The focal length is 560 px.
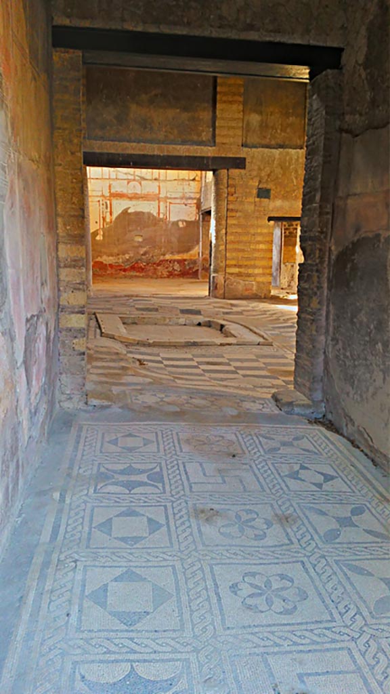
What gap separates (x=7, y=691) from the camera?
1.54 m

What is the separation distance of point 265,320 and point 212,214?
12.8 feet

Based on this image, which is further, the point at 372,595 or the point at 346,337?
the point at 346,337

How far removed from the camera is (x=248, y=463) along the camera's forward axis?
3152 millimetres

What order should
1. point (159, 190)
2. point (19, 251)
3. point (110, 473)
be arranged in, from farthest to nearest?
point (159, 190) > point (110, 473) > point (19, 251)

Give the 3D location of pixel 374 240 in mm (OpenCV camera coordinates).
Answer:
(1029, -613, 3205)

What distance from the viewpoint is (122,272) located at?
17.5 m

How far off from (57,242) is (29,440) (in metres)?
1.57

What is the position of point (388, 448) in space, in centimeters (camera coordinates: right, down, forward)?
(105, 55, 302)

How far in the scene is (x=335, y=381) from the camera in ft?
12.6

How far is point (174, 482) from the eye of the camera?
9.39 ft

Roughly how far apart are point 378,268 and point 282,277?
12941 mm

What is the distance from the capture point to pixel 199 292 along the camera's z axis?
13422 mm

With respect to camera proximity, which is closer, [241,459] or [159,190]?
[241,459]

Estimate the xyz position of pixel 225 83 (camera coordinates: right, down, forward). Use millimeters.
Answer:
(602, -5252, 11133)

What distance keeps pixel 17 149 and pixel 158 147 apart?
364 inches

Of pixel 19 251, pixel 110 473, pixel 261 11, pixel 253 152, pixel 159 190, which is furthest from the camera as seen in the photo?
pixel 159 190

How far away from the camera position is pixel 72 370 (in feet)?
13.0

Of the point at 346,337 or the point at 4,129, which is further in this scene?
the point at 346,337

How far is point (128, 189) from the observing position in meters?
16.8

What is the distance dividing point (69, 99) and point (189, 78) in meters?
8.40

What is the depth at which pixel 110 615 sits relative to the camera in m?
1.87

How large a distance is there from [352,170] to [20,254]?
2.18 m
